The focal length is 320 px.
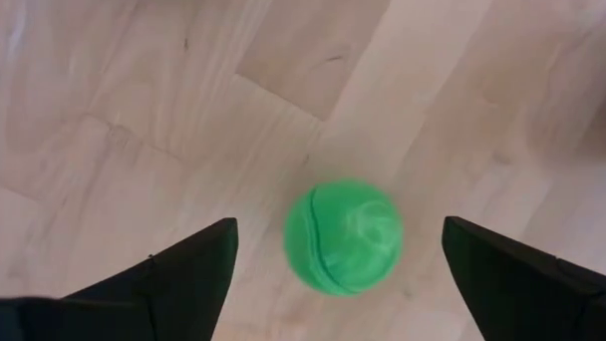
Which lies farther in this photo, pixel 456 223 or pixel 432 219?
pixel 432 219

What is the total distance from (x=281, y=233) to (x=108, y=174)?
81 mm

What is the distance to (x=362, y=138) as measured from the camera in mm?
160

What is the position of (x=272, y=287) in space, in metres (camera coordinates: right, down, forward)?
(-0.015, 0.059, 0.161)

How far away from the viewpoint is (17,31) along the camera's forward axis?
0.127 meters

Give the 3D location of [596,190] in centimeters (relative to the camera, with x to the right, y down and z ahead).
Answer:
(18.0, 1.3, 19.3)

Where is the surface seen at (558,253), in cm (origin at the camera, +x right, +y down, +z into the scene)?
(15.8, 5.1, 19.4)

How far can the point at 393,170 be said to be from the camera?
6.50 inches

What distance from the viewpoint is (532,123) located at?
7.00 inches

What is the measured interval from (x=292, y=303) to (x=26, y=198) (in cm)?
12.6

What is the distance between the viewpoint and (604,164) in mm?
192

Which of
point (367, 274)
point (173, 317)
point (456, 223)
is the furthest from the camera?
point (367, 274)

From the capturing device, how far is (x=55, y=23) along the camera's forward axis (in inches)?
5.06

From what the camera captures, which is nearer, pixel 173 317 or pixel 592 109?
pixel 173 317

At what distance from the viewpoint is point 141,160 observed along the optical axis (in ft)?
0.463

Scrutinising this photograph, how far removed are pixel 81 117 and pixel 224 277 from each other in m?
0.097

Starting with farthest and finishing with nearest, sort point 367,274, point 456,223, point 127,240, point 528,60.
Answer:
point 528,60
point 127,240
point 367,274
point 456,223

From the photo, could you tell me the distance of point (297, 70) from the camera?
14.9 cm

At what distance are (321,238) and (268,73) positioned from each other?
78 mm

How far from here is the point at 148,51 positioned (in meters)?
0.136

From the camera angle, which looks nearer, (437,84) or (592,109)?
(437,84)

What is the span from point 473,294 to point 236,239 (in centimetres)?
7.3

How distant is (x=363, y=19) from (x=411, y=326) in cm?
16.5
